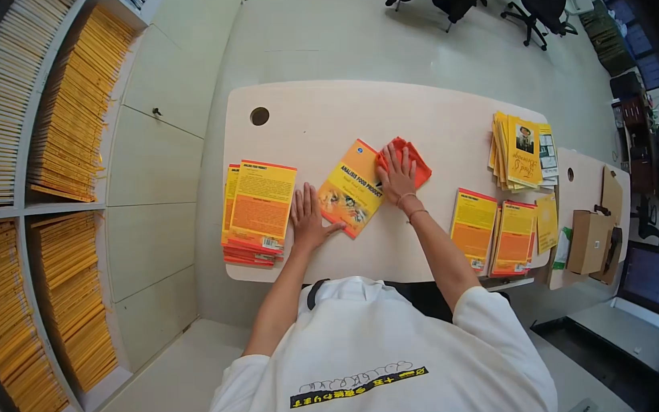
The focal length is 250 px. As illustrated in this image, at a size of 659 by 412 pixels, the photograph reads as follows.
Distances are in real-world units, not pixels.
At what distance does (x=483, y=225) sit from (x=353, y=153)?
472 mm

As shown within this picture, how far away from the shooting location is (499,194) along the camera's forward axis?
28.42 inches

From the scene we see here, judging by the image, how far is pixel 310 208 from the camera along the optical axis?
664 mm

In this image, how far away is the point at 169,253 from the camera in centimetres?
125.1

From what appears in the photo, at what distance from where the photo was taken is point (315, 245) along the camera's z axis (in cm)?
60.0

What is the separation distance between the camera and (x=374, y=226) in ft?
2.247

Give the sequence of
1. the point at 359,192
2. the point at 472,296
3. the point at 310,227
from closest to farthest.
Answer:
1. the point at 472,296
2. the point at 310,227
3. the point at 359,192

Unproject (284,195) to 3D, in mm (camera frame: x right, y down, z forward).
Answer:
(-118, -27, 637)

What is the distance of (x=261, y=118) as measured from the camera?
26.58 inches

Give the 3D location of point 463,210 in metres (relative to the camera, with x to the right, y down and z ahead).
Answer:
(0.405, 0.011, 0.665)

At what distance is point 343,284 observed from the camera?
586 millimetres

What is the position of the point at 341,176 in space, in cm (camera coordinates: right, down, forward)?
(3.3, -8.1, 67.7)

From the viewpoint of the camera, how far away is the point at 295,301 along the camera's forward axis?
46.3 centimetres

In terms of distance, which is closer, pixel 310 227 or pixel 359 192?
pixel 310 227

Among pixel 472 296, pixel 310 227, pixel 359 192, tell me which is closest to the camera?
pixel 472 296

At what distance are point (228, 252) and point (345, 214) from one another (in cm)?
35.8

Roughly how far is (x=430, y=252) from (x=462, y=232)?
27.7 centimetres

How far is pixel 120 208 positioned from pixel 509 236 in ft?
5.392

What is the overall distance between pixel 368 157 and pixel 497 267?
568 millimetres

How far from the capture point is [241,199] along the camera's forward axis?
2.103 ft

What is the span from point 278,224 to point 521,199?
0.831 metres

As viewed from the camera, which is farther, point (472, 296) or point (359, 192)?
point (359, 192)
